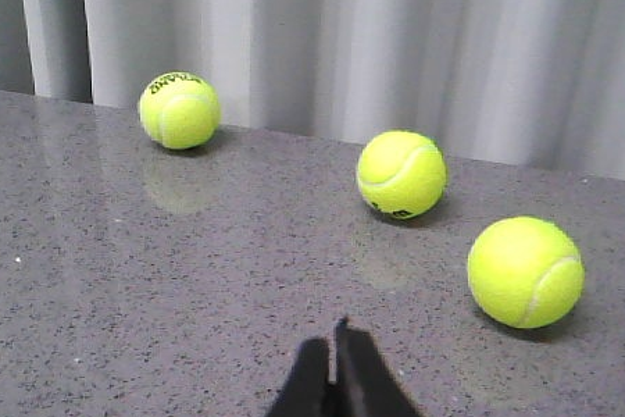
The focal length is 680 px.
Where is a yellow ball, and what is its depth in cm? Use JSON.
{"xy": [525, 263], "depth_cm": 39.0}
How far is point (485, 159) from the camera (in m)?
0.653
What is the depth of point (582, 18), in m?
0.590
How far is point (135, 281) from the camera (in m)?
0.434
